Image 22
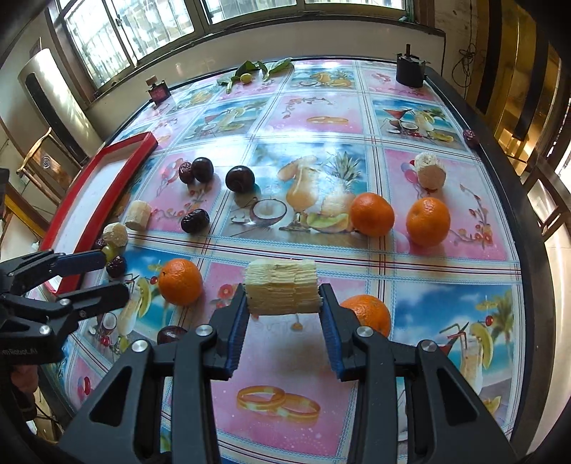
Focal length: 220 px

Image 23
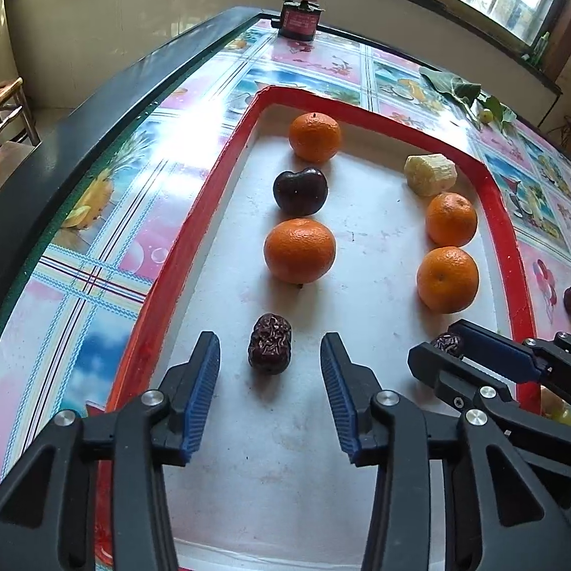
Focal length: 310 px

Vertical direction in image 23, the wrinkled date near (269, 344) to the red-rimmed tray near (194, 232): up.
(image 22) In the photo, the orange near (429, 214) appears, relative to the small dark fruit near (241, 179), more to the right.
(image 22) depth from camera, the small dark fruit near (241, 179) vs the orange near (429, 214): farther
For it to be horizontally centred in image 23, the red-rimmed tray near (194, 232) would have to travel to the right.
